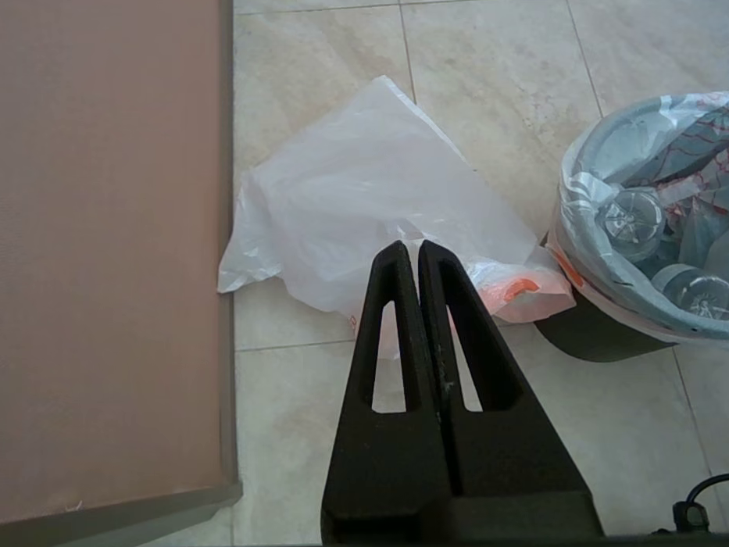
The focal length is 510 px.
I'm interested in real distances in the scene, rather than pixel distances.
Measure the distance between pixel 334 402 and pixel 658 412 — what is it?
0.425 meters

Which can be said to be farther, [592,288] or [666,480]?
[666,480]

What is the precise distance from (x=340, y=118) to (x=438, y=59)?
28.5 centimetres

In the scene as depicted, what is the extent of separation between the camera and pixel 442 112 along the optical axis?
840mm

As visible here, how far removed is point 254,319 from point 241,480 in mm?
198

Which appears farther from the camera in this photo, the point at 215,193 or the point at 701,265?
the point at 215,193

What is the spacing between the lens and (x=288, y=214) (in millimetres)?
535

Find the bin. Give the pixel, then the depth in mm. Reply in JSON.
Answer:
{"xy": [595, 333], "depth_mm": 566}

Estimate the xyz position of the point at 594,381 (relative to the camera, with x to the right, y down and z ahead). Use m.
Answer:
(0.306, 0.145, 0.681)

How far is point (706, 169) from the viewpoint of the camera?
54.5 centimetres

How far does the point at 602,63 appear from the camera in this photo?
2.888ft

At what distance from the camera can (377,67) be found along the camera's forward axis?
87.3 centimetres

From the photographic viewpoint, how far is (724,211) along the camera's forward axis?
0.541m

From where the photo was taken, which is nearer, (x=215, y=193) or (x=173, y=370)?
(x=173, y=370)

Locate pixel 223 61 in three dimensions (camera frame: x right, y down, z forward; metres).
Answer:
(-0.223, -0.334, 0.815)

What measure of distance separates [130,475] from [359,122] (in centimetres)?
50.0

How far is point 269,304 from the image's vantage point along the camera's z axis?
68.7cm

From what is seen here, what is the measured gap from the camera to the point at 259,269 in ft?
1.976
